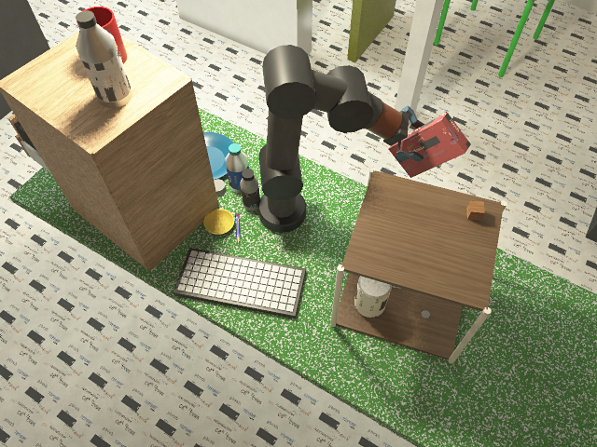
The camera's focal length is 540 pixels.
[request] What is the distance between the camera and the can at (371, 297)?
[reply] Estimated at 1.17 m.
[request] does the bottle at (250, 190) sit further than 0.8 m away from the lens
[reply] yes
[request] How far from the camera would you say the keyboard at (241, 282) is?
[reply] Around 1.30 m.
[request] How far is the point at (532, 194) from me, looking through this camera?
[reply] Its depth is about 2.31 m.
[request] Compute the depth of the point at (350, 97) in camera coordinates.
[reply] The depth is 1.09 m.
[request] Judging from the image, how far is the can at (371, 297) from the keyboard at (241, 282)?
[reply] Somewhere around 0.33 m.
[request] Work out how far the bottle at (250, 190) is from the point at (97, 265).
[reply] roughly 1.05 m
[request] I want to know how far the point at (201, 322) is from the camera.
[reply] Looks like 1.99 m.
